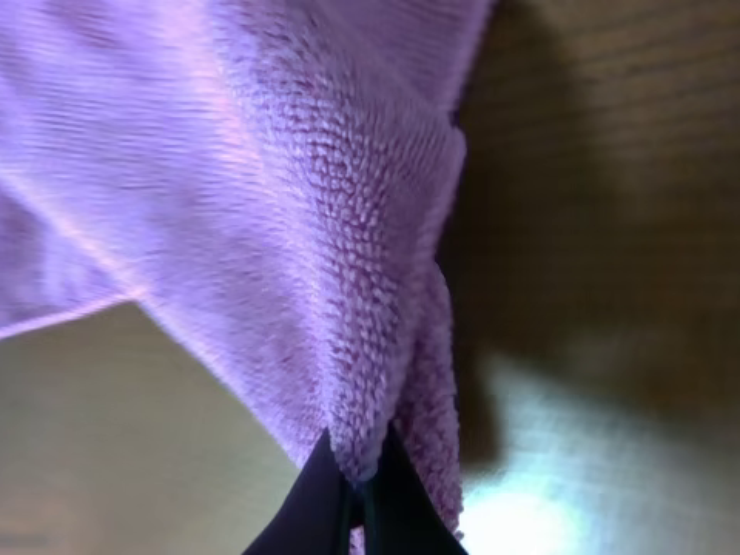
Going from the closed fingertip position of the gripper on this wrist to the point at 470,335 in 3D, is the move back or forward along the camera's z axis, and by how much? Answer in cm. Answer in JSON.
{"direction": "forward", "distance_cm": 2.2}

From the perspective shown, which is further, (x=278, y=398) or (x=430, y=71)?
(x=278, y=398)

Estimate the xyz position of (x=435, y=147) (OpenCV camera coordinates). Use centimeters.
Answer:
(1.4, -2.7, 10.4)

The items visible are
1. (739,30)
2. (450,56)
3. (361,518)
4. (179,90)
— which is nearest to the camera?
(361,518)

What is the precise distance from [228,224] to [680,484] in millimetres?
122

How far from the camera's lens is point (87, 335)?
7.51 inches

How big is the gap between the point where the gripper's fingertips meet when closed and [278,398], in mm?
53

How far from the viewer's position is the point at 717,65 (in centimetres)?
8.9

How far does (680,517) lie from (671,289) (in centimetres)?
4.6

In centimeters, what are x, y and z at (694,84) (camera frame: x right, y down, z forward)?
(5.9, -3.5, 9.1)

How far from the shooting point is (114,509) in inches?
7.76

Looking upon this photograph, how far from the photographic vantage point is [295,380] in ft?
0.452

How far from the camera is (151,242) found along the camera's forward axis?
0.153 m

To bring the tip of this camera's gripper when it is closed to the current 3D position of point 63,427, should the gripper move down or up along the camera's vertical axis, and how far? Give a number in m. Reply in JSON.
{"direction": "down", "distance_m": 0.029}

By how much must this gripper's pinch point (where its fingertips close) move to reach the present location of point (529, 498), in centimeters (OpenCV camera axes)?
(3.9, 1.6, 2.1)

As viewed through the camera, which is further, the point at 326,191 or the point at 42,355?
the point at 42,355

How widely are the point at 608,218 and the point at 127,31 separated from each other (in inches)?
5.55

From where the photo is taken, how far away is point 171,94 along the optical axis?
140mm

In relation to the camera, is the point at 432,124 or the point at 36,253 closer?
the point at 432,124

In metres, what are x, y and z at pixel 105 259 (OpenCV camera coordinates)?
(-0.090, -0.006, 0.166)

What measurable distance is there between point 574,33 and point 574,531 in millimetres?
105

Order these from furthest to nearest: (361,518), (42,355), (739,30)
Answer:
(42,355)
(739,30)
(361,518)

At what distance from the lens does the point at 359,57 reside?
0.333 feet

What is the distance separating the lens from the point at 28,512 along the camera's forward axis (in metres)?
0.234

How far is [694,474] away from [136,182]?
0.526 ft

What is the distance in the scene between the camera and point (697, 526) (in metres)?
0.100

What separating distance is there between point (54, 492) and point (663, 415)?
0.796 ft
